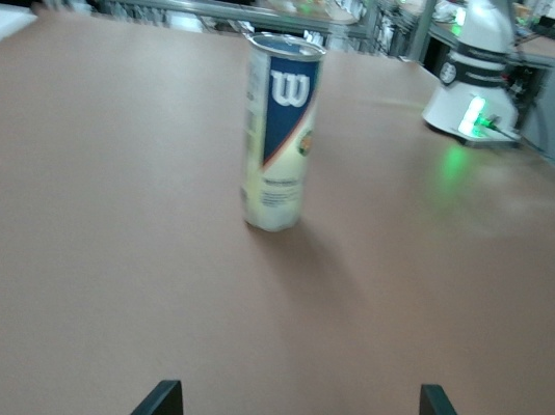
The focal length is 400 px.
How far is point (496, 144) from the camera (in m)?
0.908
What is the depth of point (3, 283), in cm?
37.1
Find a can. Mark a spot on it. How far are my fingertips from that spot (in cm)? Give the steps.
Where the fingertips would meet: pixel (301, 405), depth ≈ 16.4 cm
Can: pixel (283, 136), depth ≈ 42.1 cm
Forward = object depth - fingertip depth = 42.1 - 16.4 = 25.7 cm
Right of the fingertips ≈ -3.5 cm
Down from the fingertips ≈ -18.5 cm
Straight-line distance = √(forward² + right² + down²) = √(25.7² + (-3.5)² + (-18.5)²) = 31.9 cm
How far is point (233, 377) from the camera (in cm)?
33.6
